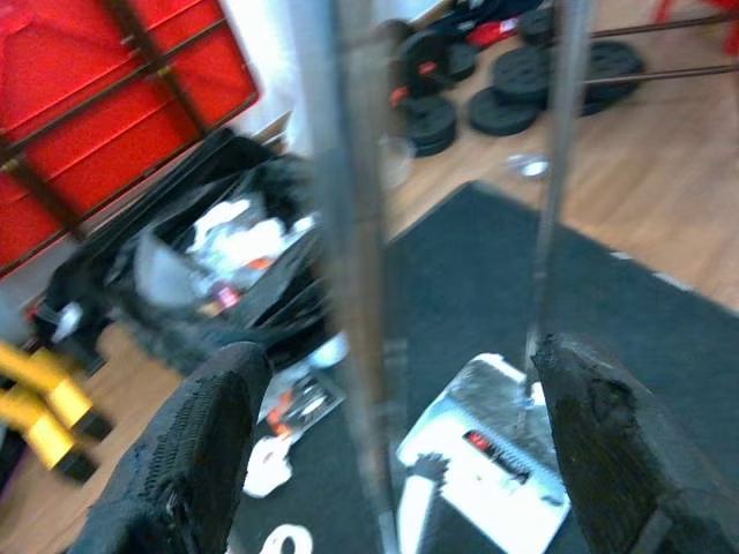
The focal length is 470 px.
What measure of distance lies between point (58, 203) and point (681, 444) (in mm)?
1198

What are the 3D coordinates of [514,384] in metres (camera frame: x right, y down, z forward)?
(0.223, 0.175, 0.747)

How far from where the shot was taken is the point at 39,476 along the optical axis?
92.1 cm

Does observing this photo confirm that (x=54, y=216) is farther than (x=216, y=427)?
Yes

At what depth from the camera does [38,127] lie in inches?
36.88

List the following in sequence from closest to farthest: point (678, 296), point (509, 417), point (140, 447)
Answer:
point (140, 447) < point (509, 417) < point (678, 296)

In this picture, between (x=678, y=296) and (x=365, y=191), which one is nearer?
(x=365, y=191)

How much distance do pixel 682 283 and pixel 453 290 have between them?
422mm

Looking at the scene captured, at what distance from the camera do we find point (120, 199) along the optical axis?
1102 mm

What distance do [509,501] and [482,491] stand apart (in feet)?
0.14

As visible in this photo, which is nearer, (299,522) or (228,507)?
(228,507)

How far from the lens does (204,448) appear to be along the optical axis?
7.1 centimetres

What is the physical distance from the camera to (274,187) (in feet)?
3.11

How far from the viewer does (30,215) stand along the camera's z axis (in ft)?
3.27

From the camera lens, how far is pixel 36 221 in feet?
3.31

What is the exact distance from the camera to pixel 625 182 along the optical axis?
1035 mm

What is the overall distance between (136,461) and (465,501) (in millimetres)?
749

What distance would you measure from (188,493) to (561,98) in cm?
35.5

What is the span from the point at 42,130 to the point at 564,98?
3.367 ft

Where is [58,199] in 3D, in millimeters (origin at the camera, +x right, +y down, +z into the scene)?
(-683, -165, 1001)

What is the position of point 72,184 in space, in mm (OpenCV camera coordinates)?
(-667, -201, 1023)

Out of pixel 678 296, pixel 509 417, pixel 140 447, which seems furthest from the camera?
pixel 678 296

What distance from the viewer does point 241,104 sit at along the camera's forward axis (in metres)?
1.20
